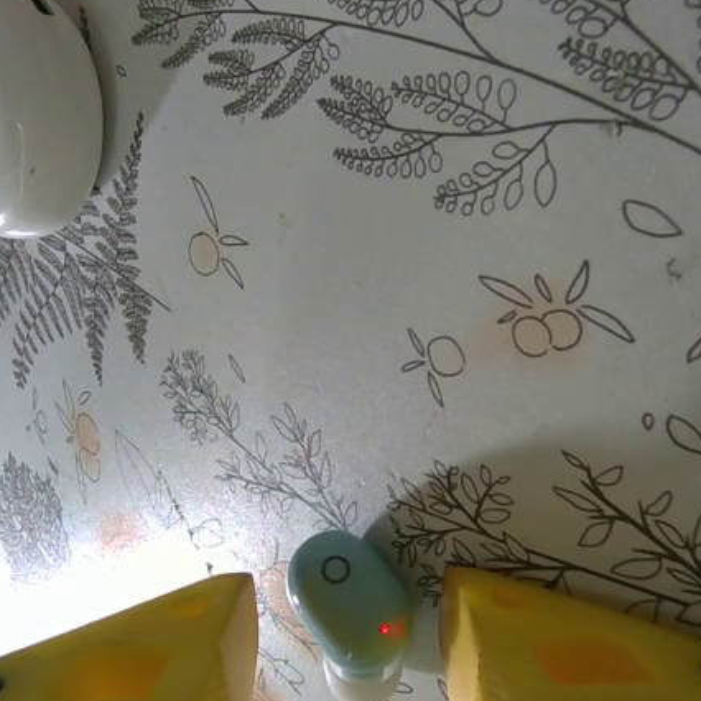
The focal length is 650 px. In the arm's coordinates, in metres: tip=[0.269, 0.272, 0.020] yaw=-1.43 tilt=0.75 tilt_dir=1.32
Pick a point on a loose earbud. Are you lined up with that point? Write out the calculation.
Loose earbud: pixel (351, 596)
Spot straight below the gripper: (351, 601)
Offset right in the picture ~ -0.001 m
Offset up in the picture ~ 0.000 m
Picture right, in the arm's axes = (cos(yaw), sin(yaw)) = (cos(-1.43), sin(-1.43)) = (0.140, -0.990)
Picture up, in the arm's axes = (-sin(yaw), cos(yaw)) = (0.990, 0.140)
Move = offset right * picture right + offset up * picture up = -0.001 * (0.140, -0.990) + 0.000 * (0.990, 0.140) = (0.000, 0.001) m
Goal = tip + move = (0.269, 0.272) + (0.000, 0.001) = (0.269, 0.273) m
Length of the move = sqrt(0.000**2 + 0.001**2) = 0.001 m
Lined up (within 0.02 m)? 0.001 < 0.02, so yes
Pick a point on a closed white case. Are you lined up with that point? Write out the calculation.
Closed white case: pixel (13, 102)
Spot straight below the gripper: (351, 601)
Offset right in the picture ~ -0.069 m
Offset up in the picture ~ 0.077 m
Picture right, in the arm's axes = (cos(yaw), sin(yaw)) = (cos(-1.43), sin(-1.43)) = (0.140, -0.990)
Picture up, in the arm's axes = (-sin(yaw), cos(yaw)) = (0.990, 0.140)
Move = offset right * picture right + offset up * picture up = -0.069 * (0.140, -0.990) + 0.077 * (0.990, 0.140) = (0.067, 0.079) m
Goal = tip + move = (0.269, 0.272) + (0.067, 0.079) = (0.336, 0.351) m
Length of the move = sqrt(0.067**2 + 0.079**2) = 0.104 m
Lined up (within 0.02 m)? 0.104 >= 0.02, so no
